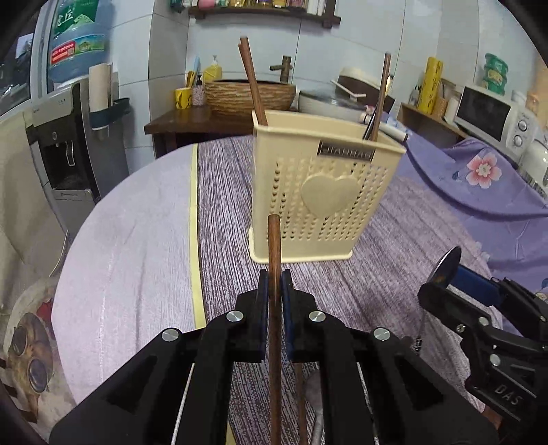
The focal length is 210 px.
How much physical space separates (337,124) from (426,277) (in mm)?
248

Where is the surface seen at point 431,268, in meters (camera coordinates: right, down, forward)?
(0.247, 0.074, 0.258)

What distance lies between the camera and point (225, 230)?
0.275m

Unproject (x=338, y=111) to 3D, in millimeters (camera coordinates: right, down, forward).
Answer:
(232, -392, 659)

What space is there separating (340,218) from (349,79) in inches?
35.44

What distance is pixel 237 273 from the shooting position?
0.228 m

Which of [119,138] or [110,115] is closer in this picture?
[110,115]

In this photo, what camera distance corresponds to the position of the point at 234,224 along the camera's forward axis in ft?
0.932

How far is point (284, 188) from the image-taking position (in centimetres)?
17.9

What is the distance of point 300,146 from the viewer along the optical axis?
153mm

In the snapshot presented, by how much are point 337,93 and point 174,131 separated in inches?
30.22

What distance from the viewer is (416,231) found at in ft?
1.061

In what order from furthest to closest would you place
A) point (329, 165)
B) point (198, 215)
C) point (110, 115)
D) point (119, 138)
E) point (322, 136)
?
point (119, 138)
point (110, 115)
point (198, 215)
point (329, 165)
point (322, 136)

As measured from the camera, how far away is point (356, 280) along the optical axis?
9.29 inches

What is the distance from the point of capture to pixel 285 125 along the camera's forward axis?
8.02 inches

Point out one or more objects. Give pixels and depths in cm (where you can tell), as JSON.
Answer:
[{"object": "woven basket", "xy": [246, 95]}, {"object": "water dispenser", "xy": [65, 137]}, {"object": "microwave", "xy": [493, 116]}, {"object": "brown chopstick", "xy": [274, 246], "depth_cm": 12.1}, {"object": "cream utensil holder", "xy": [319, 195], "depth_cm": 18.7}]

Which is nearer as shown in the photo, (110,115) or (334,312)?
(334,312)

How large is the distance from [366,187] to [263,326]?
16.3 centimetres
